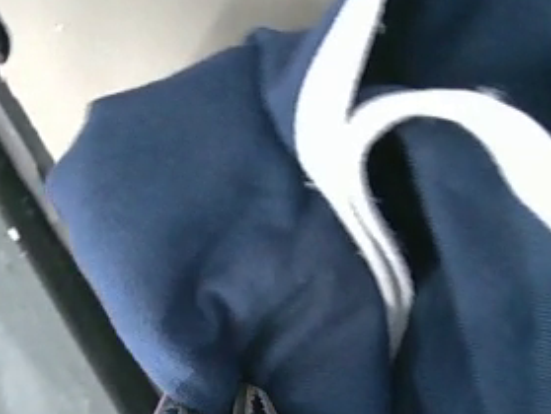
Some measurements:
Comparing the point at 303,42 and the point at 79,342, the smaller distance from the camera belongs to the point at 303,42.
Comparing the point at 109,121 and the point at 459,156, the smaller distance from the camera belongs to the point at 459,156.
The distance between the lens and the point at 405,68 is 12 cm.
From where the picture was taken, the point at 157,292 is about 12 cm away.
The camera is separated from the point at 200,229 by 12 cm.
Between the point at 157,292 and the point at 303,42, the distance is 4 cm.
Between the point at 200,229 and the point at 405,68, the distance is 4 cm.
